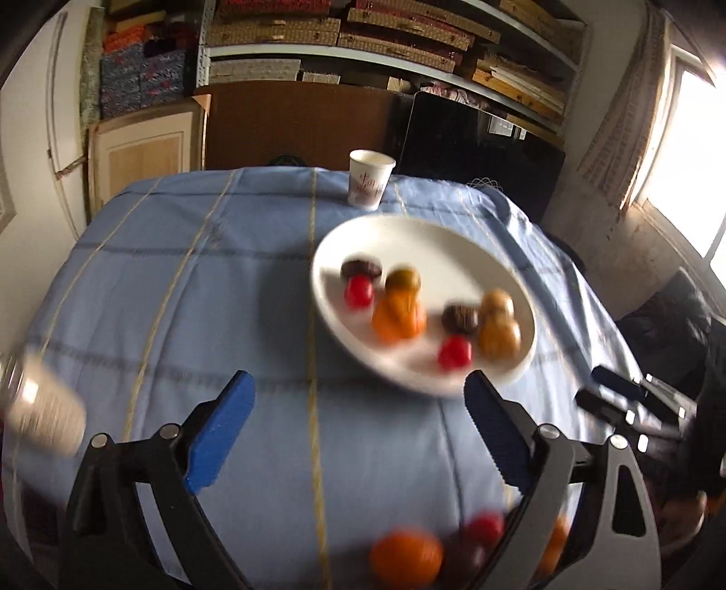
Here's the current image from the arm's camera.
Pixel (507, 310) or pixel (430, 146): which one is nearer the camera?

pixel (507, 310)

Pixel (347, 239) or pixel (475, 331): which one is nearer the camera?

pixel (475, 331)

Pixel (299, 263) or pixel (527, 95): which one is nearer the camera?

pixel (299, 263)

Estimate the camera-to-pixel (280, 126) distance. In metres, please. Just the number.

0.985

